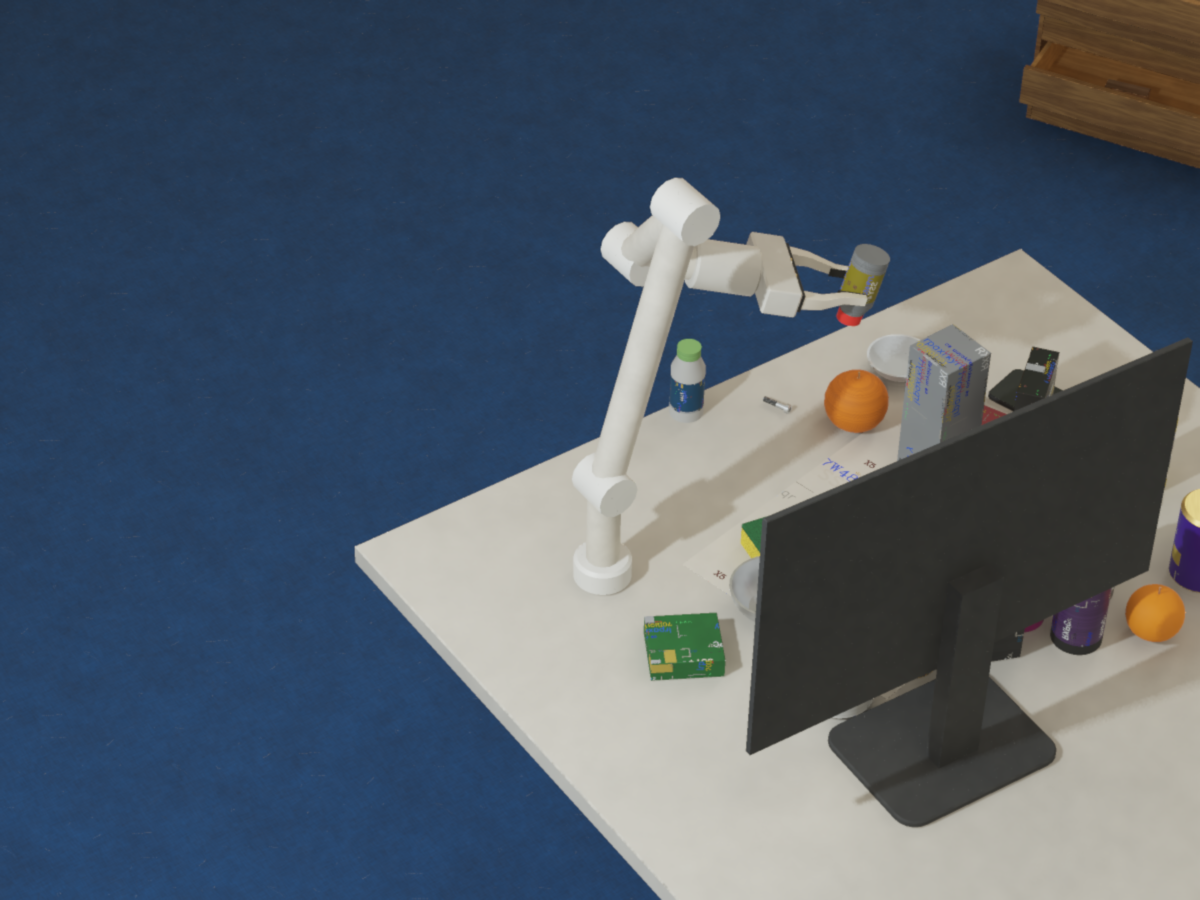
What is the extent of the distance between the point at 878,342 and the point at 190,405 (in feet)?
4.30

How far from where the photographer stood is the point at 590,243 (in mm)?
5038

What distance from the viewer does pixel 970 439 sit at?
304.4 centimetres

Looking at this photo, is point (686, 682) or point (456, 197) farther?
point (456, 197)

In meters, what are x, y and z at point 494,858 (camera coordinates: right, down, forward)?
(-0.142, 0.551, 4.021)

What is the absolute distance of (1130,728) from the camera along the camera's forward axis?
11.155 ft

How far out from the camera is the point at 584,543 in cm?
356.3

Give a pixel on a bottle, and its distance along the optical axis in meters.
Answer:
[863, 281], 3.511 meters

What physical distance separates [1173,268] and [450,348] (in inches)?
48.39

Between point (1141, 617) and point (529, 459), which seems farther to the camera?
point (529, 459)

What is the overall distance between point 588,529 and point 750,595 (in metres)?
0.21

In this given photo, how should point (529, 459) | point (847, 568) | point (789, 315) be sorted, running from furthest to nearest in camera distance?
1. point (529, 459)
2. point (789, 315)
3. point (847, 568)

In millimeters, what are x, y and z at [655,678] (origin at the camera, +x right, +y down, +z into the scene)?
(64, 264, 3440)

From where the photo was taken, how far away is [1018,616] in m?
3.29

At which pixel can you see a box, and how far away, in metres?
(684,646), 3.446 metres

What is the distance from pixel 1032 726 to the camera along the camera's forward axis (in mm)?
3386

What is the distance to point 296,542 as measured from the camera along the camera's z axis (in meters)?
4.48

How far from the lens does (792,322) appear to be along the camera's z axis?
4889 mm

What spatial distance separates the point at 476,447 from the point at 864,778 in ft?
4.78
